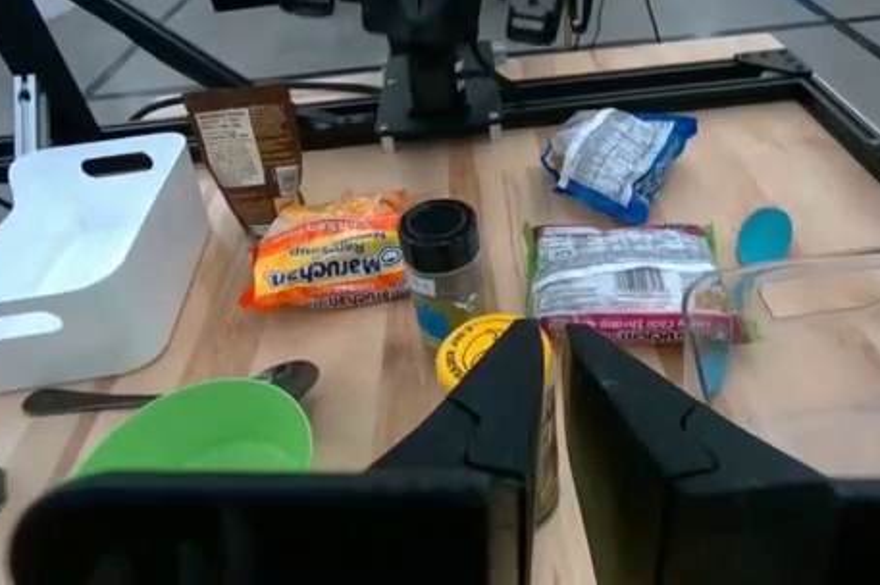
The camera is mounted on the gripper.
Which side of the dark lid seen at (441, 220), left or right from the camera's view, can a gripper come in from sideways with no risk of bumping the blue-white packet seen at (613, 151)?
Left.

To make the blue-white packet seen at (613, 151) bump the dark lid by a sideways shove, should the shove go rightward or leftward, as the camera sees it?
Leftward.

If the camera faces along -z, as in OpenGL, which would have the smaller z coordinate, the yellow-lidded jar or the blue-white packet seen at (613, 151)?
The blue-white packet.

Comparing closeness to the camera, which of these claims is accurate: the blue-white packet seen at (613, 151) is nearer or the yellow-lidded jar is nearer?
The yellow-lidded jar is nearer.

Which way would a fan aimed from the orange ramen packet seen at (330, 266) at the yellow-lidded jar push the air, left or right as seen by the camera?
Right.

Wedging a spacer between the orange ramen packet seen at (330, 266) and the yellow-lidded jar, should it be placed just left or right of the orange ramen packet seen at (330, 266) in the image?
Right.

